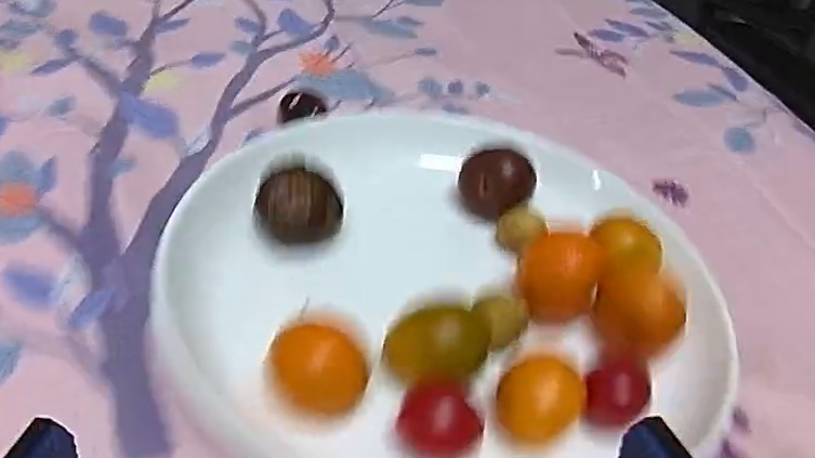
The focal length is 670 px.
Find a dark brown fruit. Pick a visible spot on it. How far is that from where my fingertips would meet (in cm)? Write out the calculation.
Where the fingertips would meet: pixel (345, 415), depth ≈ 13.1 cm
Dark brown fruit: pixel (299, 204), depth ≈ 30.8 cm
Ahead = object depth - fingertip depth = 30.8 - 13.1 = 17.7 cm
Right of the fingertips ≈ -2.2 cm
Down from the fingertips ≈ -5.2 cm
Distance = √(ahead² + right² + down²) = √(17.7² + (-2.2)² + (-5.2)²) = 18.6 cm
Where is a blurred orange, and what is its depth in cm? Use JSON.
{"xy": [640, 310], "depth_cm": 26.9}
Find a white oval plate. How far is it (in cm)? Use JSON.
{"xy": [410, 169], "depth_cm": 36.2}
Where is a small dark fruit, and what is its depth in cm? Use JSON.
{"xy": [304, 106], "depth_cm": 39.0}
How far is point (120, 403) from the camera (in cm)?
24.6
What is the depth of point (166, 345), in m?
0.229
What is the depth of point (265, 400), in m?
0.246
